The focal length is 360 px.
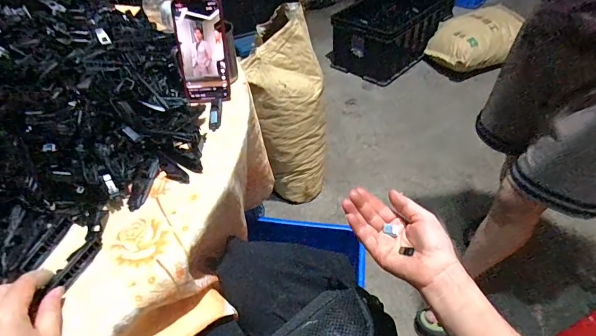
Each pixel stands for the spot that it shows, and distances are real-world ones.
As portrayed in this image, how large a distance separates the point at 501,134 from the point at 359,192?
0.64 metres

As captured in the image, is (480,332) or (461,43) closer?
(480,332)

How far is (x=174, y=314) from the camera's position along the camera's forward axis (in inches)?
17.34

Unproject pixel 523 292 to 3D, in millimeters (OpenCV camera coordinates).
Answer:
(704, 388, 1153)

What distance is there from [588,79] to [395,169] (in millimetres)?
968

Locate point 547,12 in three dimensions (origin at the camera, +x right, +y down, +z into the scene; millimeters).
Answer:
(477, -298, 712)

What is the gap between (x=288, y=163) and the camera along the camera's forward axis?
4.314 feet

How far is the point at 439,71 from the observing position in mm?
2010

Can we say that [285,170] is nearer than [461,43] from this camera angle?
Yes

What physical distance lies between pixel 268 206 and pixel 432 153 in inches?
30.92

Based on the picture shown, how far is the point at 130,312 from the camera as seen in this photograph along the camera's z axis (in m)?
0.35

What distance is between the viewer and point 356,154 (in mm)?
1703

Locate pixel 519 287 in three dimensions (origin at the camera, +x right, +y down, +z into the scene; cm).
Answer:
(69.4, 37.5, 115.8)

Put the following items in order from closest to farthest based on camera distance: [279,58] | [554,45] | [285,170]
1. [554,45]
2. [279,58]
3. [285,170]

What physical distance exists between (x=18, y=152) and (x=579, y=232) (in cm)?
159.2

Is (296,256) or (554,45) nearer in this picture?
(296,256)

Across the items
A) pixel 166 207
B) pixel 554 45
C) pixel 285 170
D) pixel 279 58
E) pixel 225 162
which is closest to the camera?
pixel 166 207

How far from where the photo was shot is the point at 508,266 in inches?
46.43

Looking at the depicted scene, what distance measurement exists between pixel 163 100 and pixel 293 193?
2.998 feet

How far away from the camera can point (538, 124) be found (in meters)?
0.78

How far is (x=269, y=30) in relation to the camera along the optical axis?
1.18m

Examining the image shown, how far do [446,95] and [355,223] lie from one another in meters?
1.73

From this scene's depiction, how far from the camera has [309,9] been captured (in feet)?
8.86
